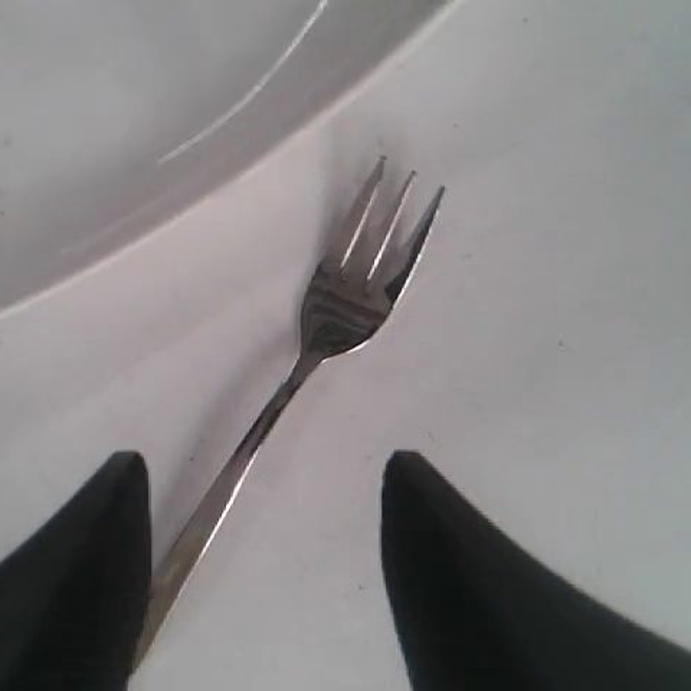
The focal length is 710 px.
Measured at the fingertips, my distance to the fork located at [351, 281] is 0.080 metres.
